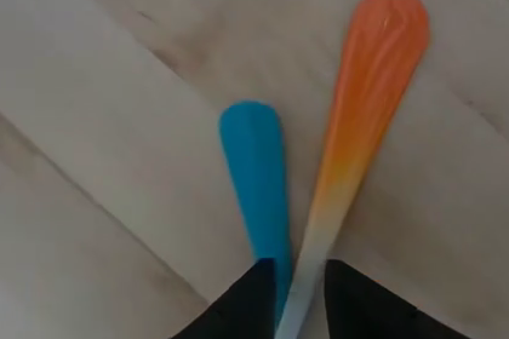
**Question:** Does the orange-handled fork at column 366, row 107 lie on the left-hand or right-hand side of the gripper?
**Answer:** Right

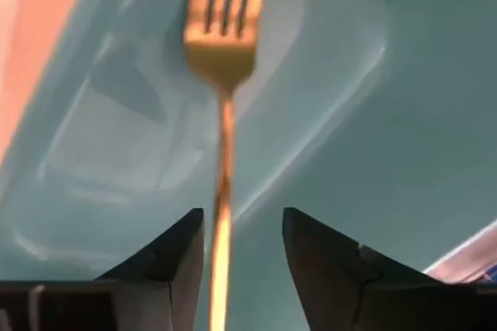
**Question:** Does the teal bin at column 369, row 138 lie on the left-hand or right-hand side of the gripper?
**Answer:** Right

